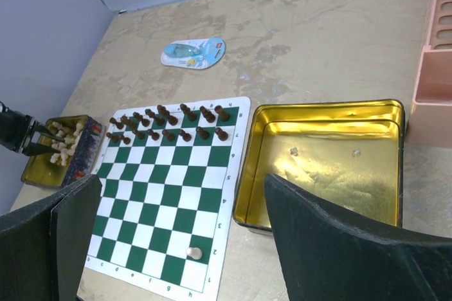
If I wanted my jaws lined up with the green-and-white checkered board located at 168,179, how far would I slide sideways? A rough figure will do.
The left-right offset of the green-and-white checkered board with respect to the end effector is 1 in left.
Forward gap along the gripper's pointing direction between gripper tips and the gold tray located at 330,145? A rough figure will do.
In the gripper's forward direction, the gap from the tips to the gold tray located at 330,145 measures 6 in.
The gold tray located at 330,145 is on the left or the right of the end effector?
Relative to the end effector, the gold tray located at 330,145 falls on the right.
Quick check: fingertips to the green-and-white checkered board, along the approach axis, how far? A rough figure will do.
The remaining forward travel before the fingers are even with the green-and-white checkered board is 7 in.
